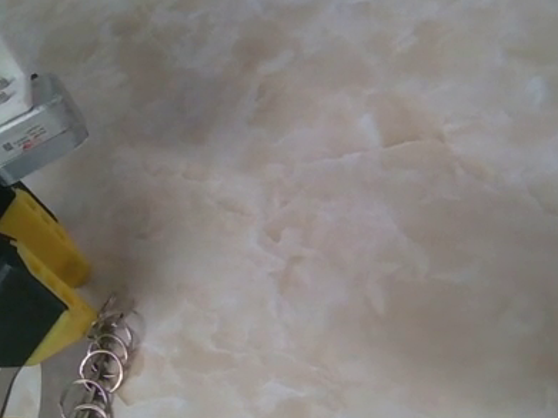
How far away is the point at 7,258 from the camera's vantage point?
0.800 feet

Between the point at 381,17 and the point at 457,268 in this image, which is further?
the point at 381,17

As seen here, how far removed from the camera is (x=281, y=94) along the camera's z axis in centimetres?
34.4

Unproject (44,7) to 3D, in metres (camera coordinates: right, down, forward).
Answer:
(-0.208, -0.179, 0.521)

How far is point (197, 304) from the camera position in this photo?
0.294 m

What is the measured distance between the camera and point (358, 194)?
0.938ft

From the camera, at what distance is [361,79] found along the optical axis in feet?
1.062

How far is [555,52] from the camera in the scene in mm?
278

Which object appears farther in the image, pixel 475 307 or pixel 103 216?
pixel 103 216

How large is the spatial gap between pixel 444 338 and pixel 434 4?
0.200 metres

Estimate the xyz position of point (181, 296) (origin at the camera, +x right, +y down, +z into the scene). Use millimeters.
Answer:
(-51, 47, 301)

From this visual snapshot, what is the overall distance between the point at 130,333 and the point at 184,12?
9.72 inches

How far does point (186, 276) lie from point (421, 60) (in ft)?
0.577

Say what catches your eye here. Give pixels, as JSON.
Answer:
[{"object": "ring chain", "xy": [86, 407]}]

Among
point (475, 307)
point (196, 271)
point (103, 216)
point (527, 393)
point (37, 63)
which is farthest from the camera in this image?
point (37, 63)

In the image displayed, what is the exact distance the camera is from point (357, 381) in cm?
23.9

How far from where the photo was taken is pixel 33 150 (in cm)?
23.8

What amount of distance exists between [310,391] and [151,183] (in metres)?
0.171
